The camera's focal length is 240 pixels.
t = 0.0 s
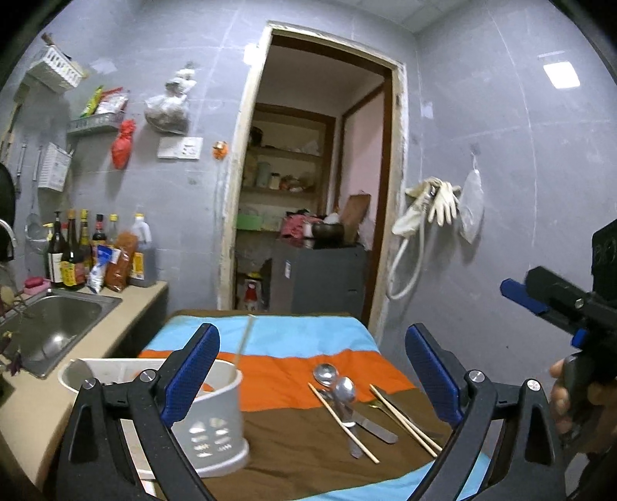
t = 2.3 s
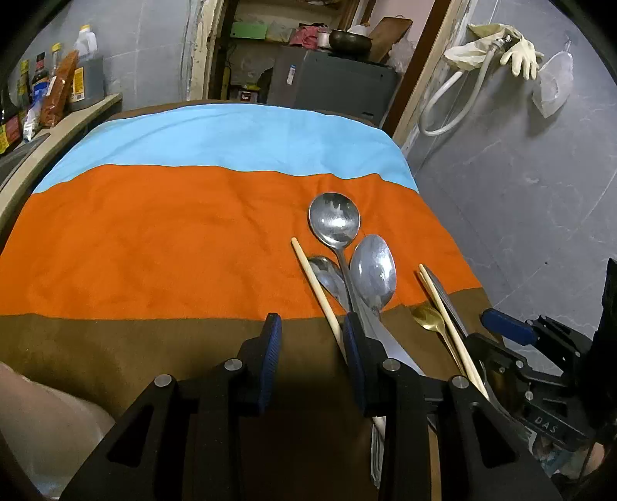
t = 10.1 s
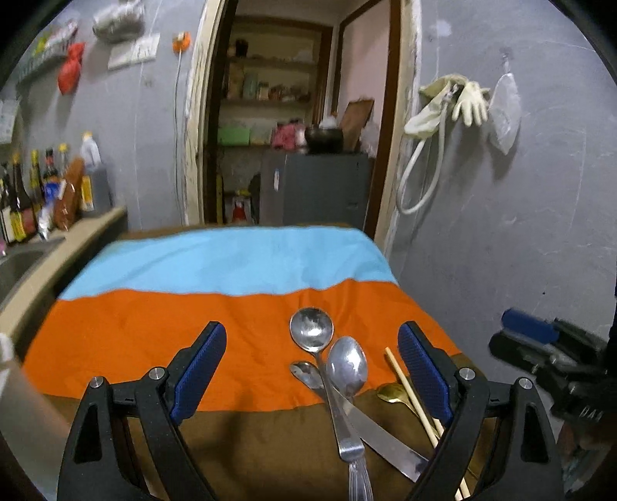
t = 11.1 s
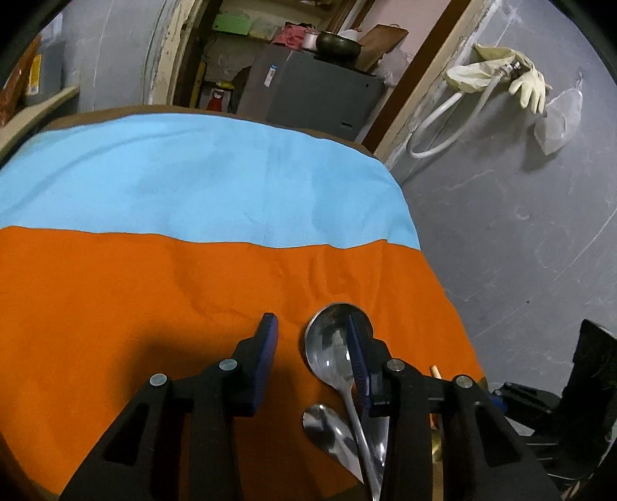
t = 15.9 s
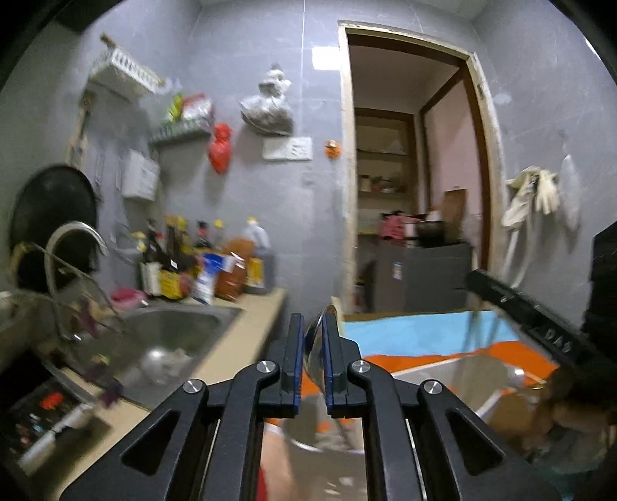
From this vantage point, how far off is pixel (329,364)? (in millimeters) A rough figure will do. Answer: 80 mm
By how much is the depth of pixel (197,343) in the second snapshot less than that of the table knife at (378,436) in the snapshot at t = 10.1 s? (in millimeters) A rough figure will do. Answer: 23 mm
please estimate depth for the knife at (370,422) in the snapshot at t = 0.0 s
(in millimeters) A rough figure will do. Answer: 276 mm
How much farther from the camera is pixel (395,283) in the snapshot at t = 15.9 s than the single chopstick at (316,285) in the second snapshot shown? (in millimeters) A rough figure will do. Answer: 1190 mm
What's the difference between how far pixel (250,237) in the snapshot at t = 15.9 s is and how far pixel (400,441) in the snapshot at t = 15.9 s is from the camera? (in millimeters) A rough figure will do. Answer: 714 mm
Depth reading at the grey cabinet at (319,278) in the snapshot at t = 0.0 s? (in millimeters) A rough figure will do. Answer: 1362 mm
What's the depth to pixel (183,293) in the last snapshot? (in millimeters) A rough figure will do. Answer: 662 mm
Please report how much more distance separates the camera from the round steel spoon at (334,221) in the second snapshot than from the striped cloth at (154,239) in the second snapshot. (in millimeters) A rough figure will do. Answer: 42 mm
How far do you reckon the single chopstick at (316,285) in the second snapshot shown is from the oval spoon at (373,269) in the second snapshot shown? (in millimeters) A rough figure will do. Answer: 42 mm
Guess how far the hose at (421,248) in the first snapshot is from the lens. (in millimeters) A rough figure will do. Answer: 920 mm
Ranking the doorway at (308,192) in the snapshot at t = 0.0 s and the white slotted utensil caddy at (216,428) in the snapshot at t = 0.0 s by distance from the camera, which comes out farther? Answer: the doorway
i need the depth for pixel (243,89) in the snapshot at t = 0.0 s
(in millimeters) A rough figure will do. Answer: 737 mm
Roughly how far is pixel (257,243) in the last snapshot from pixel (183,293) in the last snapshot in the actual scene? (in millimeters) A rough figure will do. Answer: 293 mm
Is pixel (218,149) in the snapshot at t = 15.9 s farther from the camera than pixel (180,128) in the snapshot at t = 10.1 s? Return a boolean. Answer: true
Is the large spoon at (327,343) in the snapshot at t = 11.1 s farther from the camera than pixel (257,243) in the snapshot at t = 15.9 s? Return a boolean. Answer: false
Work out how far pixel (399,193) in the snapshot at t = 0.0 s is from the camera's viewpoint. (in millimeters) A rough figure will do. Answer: 1020 mm
